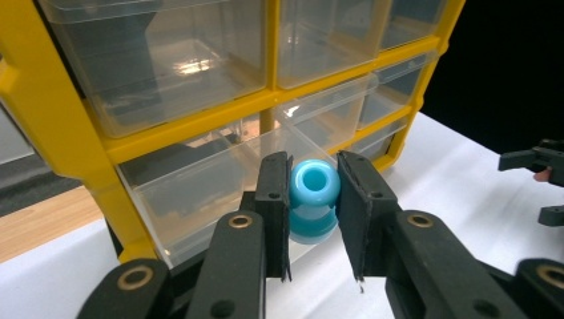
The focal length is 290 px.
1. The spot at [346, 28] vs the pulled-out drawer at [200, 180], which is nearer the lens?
the pulled-out drawer at [200, 180]
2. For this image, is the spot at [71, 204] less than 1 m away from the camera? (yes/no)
yes
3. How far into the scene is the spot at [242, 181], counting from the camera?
approx. 221 mm
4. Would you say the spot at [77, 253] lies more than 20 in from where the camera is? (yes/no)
no
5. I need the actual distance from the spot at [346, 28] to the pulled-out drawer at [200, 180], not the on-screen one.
approx. 162 mm
